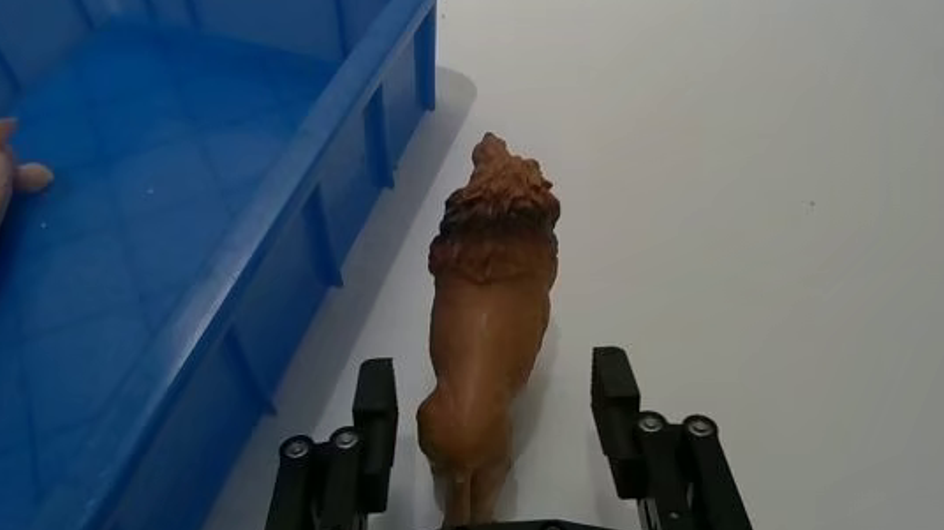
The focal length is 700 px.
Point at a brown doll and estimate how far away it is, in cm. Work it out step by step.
Pixel: (495, 263)
Opposite edges: (432, 325), (541, 338)
Span in the image = sqrt((541 - 432)^2 + (338 - 325)^2) = 110 px
Actual span ≈ 2.7 cm
Depth = focal length * actual span / span in the image = 700 * 2.7 / 110 = 17.2 cm
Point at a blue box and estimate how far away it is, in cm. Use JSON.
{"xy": [208, 50], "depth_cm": 30.5}
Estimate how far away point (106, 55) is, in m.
0.300
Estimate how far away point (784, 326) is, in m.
0.233
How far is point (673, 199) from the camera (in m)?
0.270
